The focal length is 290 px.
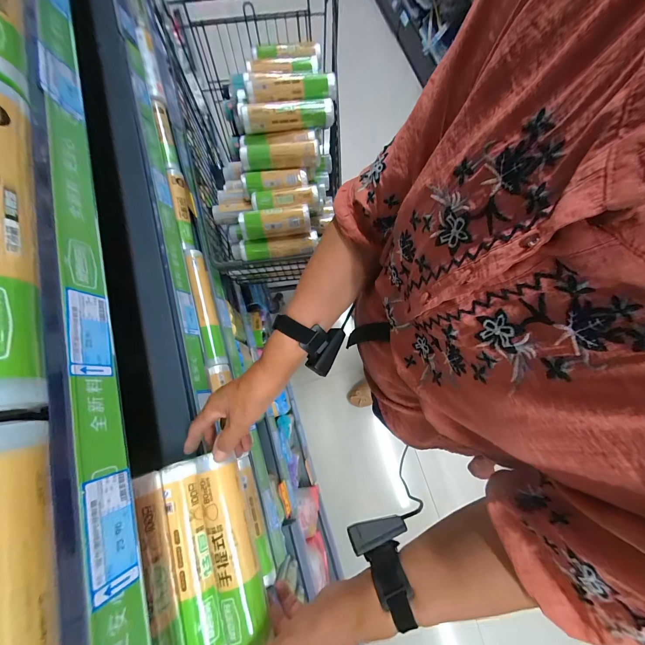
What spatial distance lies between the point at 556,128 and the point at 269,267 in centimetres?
70.5

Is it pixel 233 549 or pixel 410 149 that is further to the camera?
pixel 233 549

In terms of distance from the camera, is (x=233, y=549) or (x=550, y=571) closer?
(x=550, y=571)

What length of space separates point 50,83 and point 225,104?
70.5 cm

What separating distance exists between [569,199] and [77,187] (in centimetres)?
43.5

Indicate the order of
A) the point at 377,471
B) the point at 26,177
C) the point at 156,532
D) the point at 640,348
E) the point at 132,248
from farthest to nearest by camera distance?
1. the point at 377,471
2. the point at 132,248
3. the point at 156,532
4. the point at 26,177
5. the point at 640,348

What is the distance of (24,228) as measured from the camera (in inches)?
9.31

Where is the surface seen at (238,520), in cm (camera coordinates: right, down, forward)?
(-10.2, 24.2, 35.0)

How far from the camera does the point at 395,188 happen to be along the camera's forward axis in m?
0.271

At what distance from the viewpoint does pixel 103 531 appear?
0.725 feet

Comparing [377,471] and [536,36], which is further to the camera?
[377,471]

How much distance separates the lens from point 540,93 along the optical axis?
0.147 m

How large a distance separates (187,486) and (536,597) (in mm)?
384

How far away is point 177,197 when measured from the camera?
750mm

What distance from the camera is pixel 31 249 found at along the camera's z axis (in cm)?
23.8

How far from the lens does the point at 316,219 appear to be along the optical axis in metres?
0.796

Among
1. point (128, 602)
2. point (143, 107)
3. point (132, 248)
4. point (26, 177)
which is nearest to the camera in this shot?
point (128, 602)

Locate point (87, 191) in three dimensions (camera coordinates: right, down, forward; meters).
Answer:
(-0.271, -0.151, 0.329)

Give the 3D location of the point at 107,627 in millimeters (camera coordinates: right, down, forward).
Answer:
(-153, 217, 203)

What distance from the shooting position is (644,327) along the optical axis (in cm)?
13.0

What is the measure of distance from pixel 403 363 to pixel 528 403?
142mm

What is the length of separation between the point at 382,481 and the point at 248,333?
107.3 cm

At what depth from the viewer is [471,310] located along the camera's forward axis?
0.668 ft
